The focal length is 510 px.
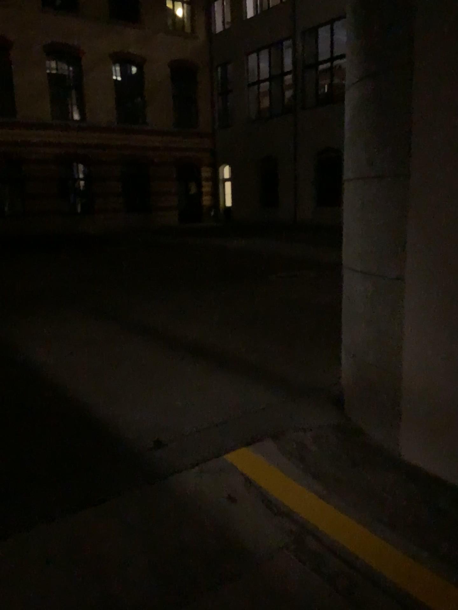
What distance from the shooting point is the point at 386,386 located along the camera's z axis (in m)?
2.77

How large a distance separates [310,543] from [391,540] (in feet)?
1.10

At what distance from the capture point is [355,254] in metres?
2.99

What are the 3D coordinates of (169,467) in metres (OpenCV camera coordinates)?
(-0.31, 0.89, 2.70)

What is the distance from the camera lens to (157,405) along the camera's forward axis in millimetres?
3555

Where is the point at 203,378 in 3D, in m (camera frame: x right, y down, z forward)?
(-0.20, 0.64, 4.04)

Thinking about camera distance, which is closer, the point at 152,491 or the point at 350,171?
the point at 152,491

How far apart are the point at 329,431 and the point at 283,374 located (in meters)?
1.04

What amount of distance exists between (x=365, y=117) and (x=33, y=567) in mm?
2582

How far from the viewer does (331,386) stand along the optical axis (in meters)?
3.80

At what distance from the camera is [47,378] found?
14.0 ft

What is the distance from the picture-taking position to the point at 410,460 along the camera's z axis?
265cm

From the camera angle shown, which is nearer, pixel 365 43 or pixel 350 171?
pixel 365 43

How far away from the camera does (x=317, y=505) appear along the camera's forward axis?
2357 millimetres

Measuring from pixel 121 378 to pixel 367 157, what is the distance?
102 inches

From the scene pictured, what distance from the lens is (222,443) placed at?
2.94 meters

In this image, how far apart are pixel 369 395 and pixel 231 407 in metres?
0.96

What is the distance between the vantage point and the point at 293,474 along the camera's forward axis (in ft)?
8.55

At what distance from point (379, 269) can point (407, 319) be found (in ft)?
1.03

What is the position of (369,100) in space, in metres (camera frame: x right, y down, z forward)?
(0.73, -1.02, 2.62)
